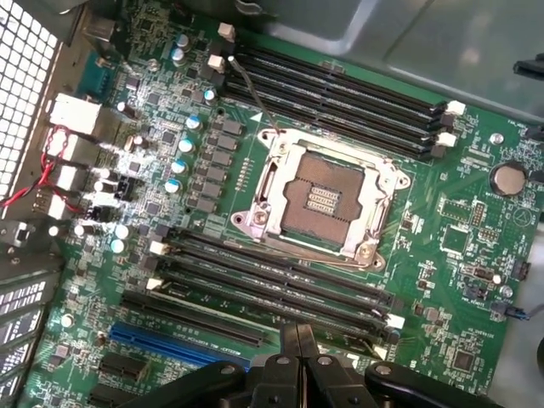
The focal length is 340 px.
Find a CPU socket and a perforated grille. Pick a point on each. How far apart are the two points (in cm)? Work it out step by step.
CPU socket: pixel (324, 195), depth ≈ 21.7 cm
Perforated grille: pixel (27, 44), depth ≈ 15.7 cm
Offset in the image plane ≈ 16.5 cm
Depth offset = 21.7 - 15.7 = 6.0 cm
Distance = √(offset in the image plane² + depth offset²) = √(16.5² + 6.0²) = 17.6 cm
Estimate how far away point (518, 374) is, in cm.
22.8
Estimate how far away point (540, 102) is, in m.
0.196
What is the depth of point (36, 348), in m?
0.208
